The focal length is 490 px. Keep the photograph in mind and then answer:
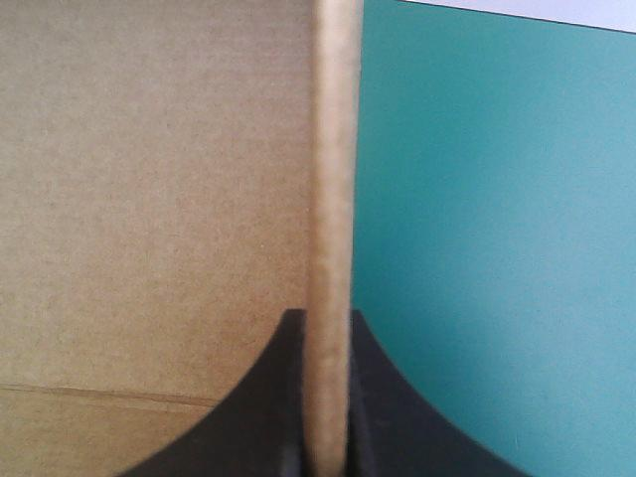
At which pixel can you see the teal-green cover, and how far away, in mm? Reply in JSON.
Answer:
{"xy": [497, 249], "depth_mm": 404}

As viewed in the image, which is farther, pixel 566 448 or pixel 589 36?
pixel 589 36

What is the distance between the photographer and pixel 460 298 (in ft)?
1.312

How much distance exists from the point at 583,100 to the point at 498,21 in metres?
0.119

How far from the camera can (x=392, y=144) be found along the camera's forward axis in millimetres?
477

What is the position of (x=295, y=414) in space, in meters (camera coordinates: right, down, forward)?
(-0.003, 0.030, 0.075)

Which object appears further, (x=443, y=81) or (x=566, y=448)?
(x=443, y=81)

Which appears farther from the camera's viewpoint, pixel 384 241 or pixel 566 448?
pixel 384 241

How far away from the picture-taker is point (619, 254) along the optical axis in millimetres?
371

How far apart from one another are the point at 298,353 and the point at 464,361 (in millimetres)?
321

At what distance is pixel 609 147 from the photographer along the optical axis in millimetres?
402

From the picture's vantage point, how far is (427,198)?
44.3 centimetres

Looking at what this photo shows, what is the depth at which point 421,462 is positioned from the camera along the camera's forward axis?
6.2 cm

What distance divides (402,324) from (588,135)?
0.723 feet

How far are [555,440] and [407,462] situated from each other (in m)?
0.342

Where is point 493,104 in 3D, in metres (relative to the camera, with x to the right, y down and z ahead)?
(0.162, -0.102, 0.454)

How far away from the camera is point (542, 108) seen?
43.5cm

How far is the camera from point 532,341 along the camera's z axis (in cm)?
37.0
